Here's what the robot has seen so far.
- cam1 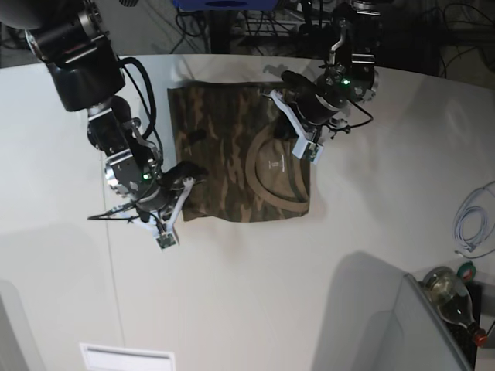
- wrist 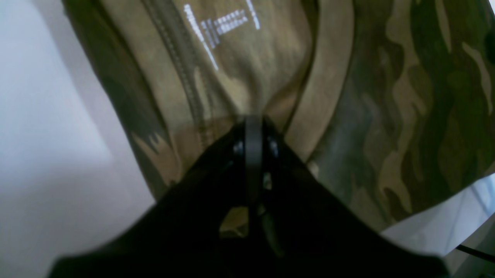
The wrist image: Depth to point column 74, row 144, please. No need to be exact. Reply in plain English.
The photo places point column 74, row 144 at a depth of 105 millimeters.
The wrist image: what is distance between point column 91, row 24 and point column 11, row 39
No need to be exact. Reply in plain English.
A straight line from point column 91, row 24 to point column 11, row 39 would be 41 millimeters long.
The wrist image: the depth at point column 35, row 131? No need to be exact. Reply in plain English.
From where the picture was taken, point column 35, row 131 is about 101 millimeters away.
